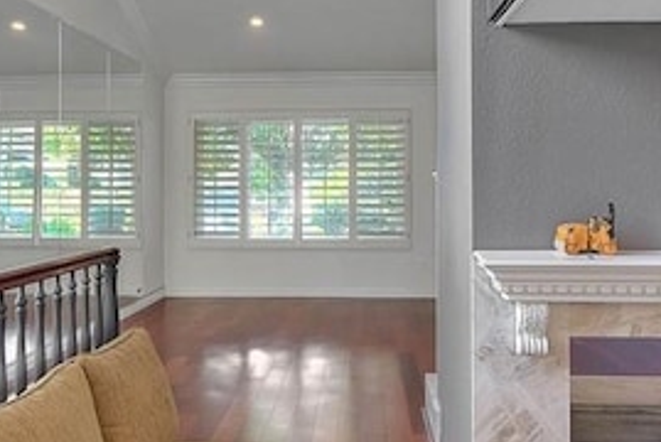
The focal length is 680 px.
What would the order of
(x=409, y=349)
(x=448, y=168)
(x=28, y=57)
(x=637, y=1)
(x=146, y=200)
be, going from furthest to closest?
1. (x=146, y=200)
2. (x=409, y=349)
3. (x=28, y=57)
4. (x=448, y=168)
5. (x=637, y=1)

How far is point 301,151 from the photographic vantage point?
6871mm

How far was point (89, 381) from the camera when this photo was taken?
225 centimetres

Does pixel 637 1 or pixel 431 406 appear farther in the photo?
pixel 431 406

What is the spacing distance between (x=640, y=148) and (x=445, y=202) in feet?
3.25

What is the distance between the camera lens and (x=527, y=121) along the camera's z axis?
87.0 inches

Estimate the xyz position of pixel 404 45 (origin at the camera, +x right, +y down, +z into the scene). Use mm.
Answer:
(686, -1645, 6169)

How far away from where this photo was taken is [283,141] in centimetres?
688

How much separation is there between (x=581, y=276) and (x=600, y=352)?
1.34 meters

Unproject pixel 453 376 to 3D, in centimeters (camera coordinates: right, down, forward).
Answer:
(47, 59, 262)

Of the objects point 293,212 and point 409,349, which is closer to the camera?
point 409,349

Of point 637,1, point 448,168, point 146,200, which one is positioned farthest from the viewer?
point 146,200

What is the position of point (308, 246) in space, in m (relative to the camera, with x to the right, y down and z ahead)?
(-0.22, 0.24, 6.90)

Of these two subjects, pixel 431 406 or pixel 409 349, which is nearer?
pixel 431 406

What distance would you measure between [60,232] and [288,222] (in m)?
2.72

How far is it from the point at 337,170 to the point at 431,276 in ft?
4.69

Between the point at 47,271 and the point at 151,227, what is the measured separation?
12.7 feet

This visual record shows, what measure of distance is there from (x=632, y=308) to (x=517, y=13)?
3.22 feet

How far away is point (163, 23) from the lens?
5.92 metres

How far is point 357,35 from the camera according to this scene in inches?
238

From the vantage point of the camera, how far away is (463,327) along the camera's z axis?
7.87 feet

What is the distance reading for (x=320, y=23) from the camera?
19.2ft

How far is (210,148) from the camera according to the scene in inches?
273
